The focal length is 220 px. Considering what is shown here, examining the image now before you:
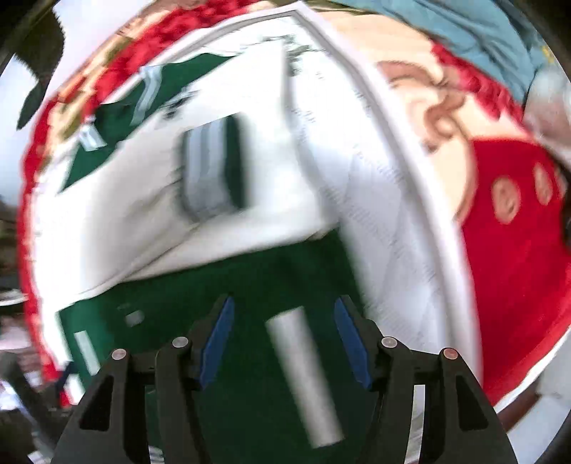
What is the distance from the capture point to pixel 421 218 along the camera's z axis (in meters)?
0.115

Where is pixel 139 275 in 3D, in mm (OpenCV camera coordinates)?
(-117, 25, 142)

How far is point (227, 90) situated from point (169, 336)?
198 millimetres

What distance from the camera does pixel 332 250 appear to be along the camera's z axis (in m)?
0.126

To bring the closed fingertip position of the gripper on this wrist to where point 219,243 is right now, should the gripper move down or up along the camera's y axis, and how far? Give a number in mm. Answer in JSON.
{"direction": "up", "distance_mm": 37}

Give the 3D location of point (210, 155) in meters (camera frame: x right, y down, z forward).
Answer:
(-0.053, -0.061, 0.134)

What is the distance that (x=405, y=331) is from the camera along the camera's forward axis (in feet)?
0.381

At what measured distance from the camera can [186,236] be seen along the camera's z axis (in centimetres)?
13.8

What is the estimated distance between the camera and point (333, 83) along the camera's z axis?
126mm

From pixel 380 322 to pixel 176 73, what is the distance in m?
0.287

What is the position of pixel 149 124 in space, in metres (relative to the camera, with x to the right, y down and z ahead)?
(-0.128, -0.111, 0.149)

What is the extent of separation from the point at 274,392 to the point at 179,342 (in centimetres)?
9.1

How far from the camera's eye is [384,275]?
120mm

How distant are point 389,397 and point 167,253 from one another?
0.503 ft

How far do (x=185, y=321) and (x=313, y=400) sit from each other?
106 mm

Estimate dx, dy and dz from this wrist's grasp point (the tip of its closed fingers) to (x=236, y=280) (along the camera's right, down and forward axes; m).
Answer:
(-0.033, -0.013, 0.004)

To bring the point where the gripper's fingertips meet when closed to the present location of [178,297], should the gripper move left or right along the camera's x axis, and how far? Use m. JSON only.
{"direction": "left", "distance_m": 0.078}

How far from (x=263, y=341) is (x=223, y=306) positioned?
0.148 ft

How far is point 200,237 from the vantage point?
0.137 m

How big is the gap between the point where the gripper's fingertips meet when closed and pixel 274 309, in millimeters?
10

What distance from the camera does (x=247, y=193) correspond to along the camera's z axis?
0.132 metres

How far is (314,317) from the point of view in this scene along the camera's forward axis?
0.127m
